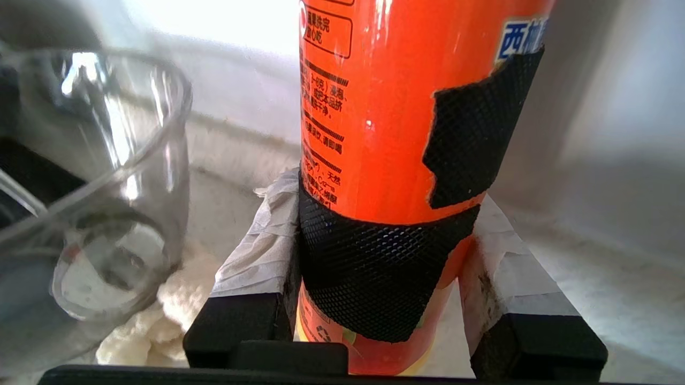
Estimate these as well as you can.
**Question:** Of the two, the surface at 511,192 and the surface at 175,336, which one is farther back?
**Answer:** The surface at 511,192

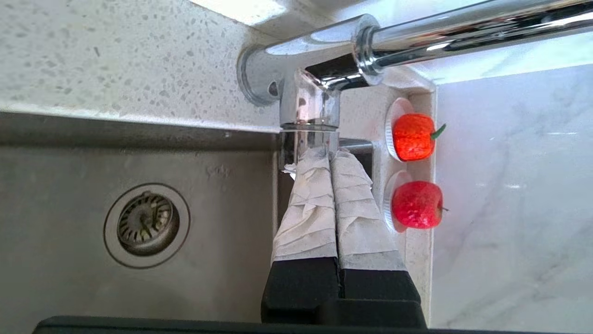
**Question:** Of the two, the surface at 308,36 and the surface at 404,76, which one is farther back?
**Answer:** The surface at 404,76

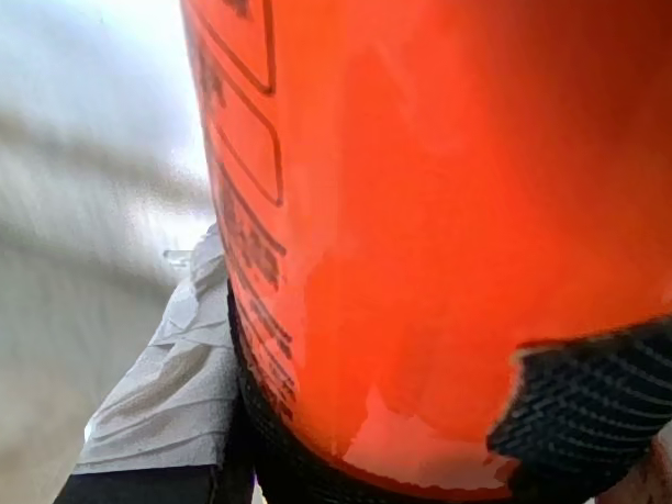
**Question:** Of the two, the surface at 190,468 and the surface at 42,470, which one is farther back?
**Answer:** The surface at 42,470

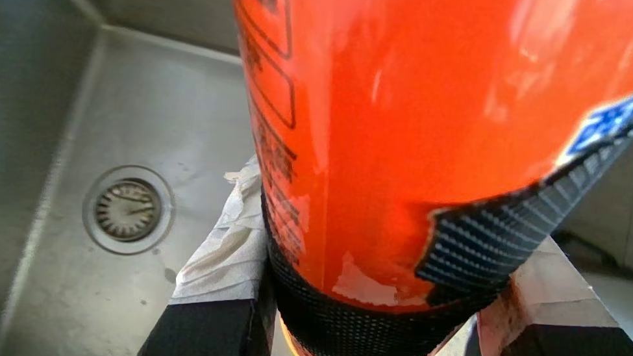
**Question:** Of the two, the surface at 545,303 and the surface at 180,125, which one is farther back?
**Answer:** The surface at 180,125

